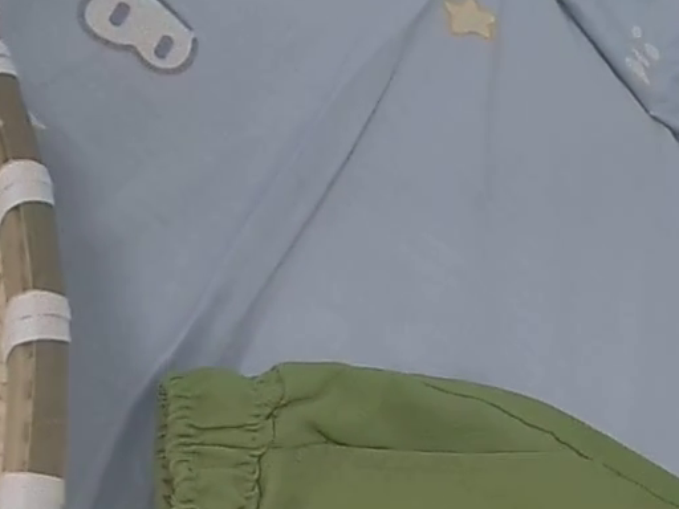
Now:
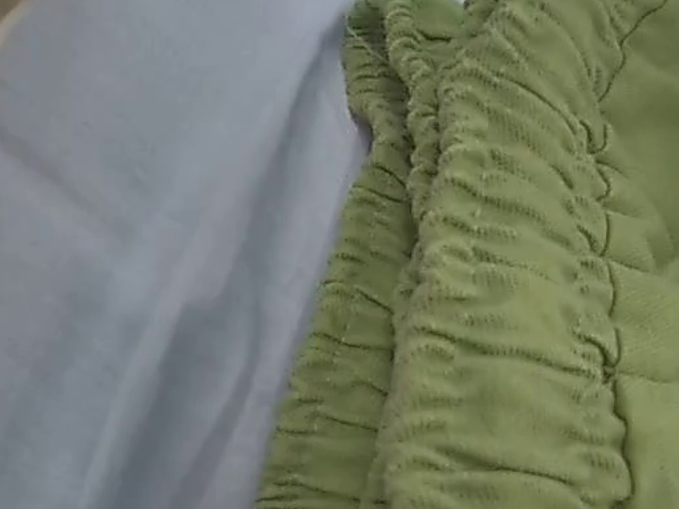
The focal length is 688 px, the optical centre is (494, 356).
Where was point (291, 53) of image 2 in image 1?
[117, 415]
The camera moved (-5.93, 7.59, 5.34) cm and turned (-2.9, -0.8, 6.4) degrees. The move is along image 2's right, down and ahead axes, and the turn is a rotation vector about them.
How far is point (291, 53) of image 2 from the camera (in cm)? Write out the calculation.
Same point in image 1: (117, 415)
Lens distortion: too large to triangulate
Depth ≈ 12.1 cm
